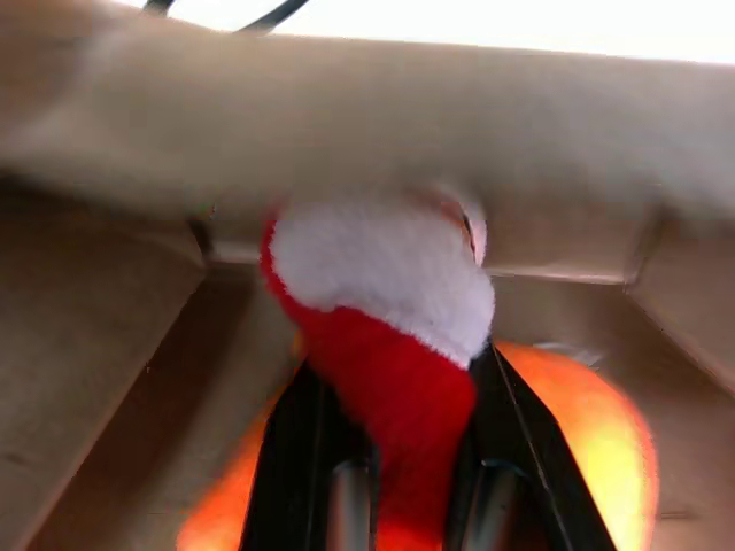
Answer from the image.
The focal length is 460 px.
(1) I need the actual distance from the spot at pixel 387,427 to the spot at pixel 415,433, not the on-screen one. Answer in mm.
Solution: roughly 4 millimetres
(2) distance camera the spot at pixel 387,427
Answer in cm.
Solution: About 5.7 centimetres.
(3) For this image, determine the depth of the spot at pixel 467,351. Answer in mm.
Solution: 64 millimetres from the camera.
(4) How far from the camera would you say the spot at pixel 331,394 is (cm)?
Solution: Roughly 6.1 centimetres.
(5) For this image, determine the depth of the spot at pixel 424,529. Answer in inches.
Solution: Approximately 2.5 inches.
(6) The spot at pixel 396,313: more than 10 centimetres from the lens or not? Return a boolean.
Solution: False
